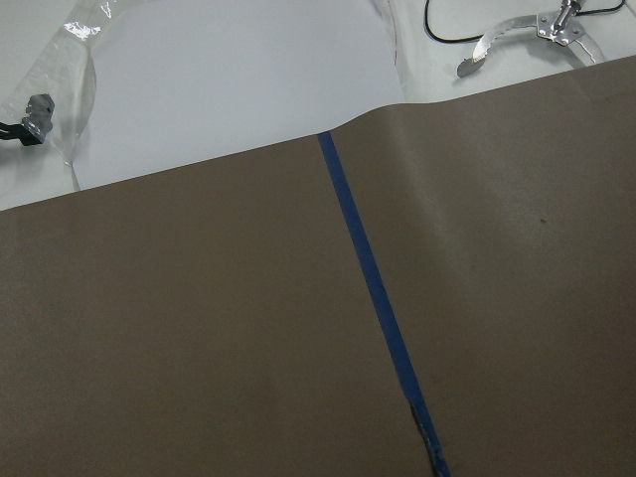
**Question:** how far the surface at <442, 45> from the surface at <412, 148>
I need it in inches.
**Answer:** Around 10.0 inches

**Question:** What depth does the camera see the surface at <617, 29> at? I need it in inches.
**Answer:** Around 20.5 inches

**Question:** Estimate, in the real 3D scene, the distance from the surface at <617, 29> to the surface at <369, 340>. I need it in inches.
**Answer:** Around 19.4 inches

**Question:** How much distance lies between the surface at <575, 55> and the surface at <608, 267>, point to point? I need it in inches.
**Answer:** Around 12.7 inches

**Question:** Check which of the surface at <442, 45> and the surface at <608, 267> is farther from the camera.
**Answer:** The surface at <442, 45>

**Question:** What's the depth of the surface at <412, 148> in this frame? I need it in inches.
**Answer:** Around 13.3 inches

